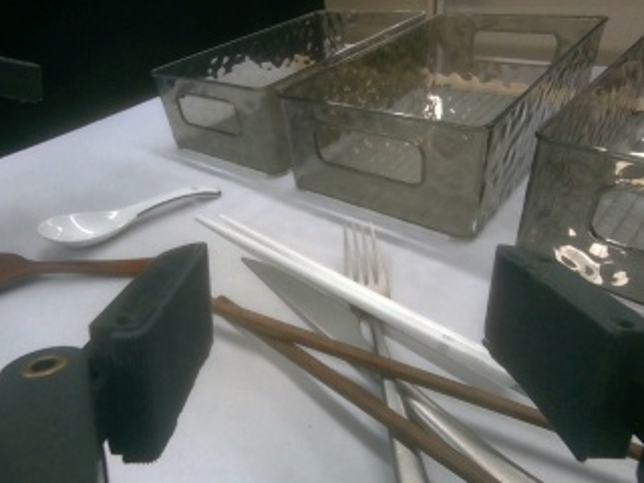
Could you estimate how far the spot at pixel (612, 264) is from the camera in cm? Answer in JSON.
Answer:
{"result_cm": 21.9}
Depth estimate for the spot at pixel (180, 429), please. Report lengths in cm. Answer in JSON.
Answer:
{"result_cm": 19.5}
What is the distance between the camera and the spot at pixel (9, 268) in cm? Answer in JSON.
Answer:
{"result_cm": 29.1}
Along the viewing direction, how far away is the spot at pixel (286, 337) in cm? Answer in JSON.
Answer:
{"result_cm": 21.3}
Which one is deeper in the image, the spot at pixel (87, 87) or the spot at pixel (172, 445)? Answer in JSON.
Answer:
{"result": "spot at pixel (87, 87)"}
Check whether the distance from the camera to the spot at pixel (598, 93) is below 70 cm. Answer in JSON.
Answer:
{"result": true}
Give me the direct distance from the spot at pixel (180, 429) to the spot at pixel (612, 264). Report lengths in cm. Answer in JSON.
Answer:
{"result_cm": 22.2}
